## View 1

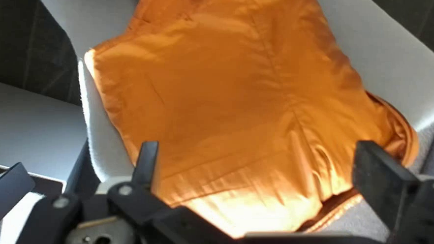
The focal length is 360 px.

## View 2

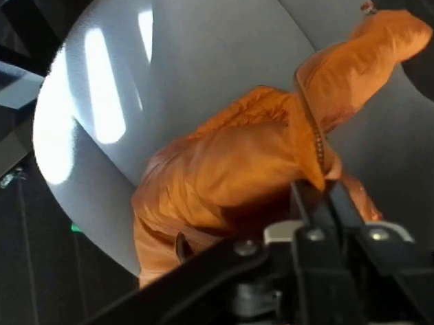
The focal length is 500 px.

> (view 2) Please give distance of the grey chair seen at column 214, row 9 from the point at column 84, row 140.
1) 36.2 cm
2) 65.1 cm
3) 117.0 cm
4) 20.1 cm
1
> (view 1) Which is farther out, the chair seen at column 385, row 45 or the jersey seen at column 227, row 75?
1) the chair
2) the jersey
1
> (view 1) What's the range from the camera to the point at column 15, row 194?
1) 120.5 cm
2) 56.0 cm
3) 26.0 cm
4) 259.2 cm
2
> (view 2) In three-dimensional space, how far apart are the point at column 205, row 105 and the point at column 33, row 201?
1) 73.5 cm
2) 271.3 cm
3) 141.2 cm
1
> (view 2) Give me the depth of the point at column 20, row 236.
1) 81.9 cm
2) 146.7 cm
2
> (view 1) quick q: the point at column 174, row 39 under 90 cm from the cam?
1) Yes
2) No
1
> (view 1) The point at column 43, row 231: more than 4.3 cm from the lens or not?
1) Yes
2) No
1
